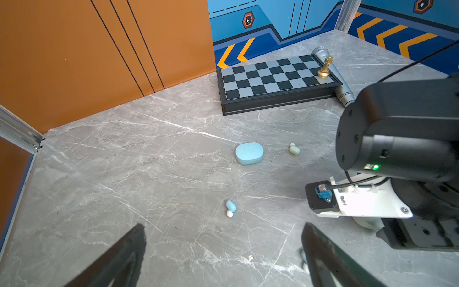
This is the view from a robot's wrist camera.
State the position of the light blue earbud relative to the fingertips of the gripper as x, y, z values in millimeters, with the camera axes being x right, y down, z forward. Answer: (13, 62, 195)
